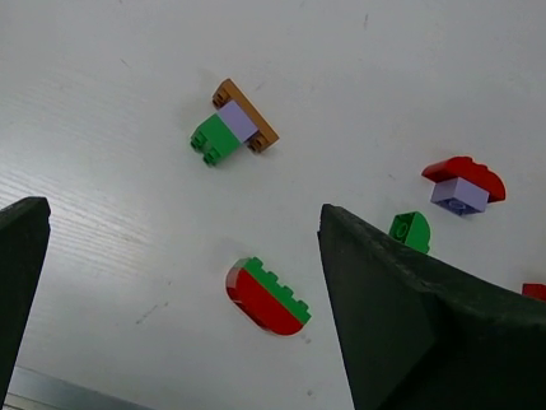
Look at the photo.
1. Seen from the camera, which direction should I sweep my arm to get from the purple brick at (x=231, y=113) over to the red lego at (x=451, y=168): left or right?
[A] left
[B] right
[B]
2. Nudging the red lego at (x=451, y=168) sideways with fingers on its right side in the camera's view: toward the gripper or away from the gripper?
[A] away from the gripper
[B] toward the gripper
[B]
